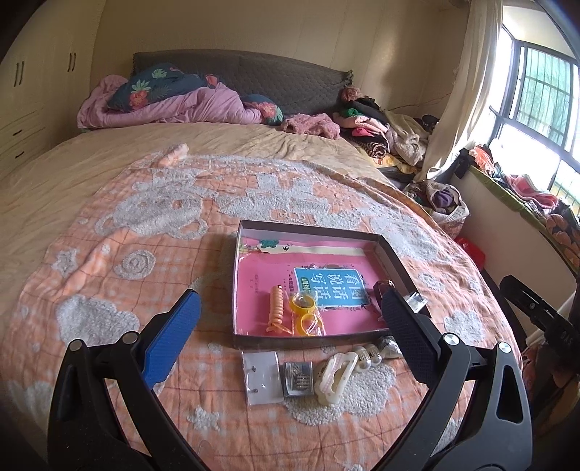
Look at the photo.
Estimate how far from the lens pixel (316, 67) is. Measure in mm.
1701 mm
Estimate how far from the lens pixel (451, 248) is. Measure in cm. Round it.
56 cm
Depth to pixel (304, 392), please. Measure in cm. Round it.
21 cm
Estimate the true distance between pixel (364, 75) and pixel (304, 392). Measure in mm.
2564 mm
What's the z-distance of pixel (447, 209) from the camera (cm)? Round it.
134 cm
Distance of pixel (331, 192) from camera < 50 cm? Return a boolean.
false
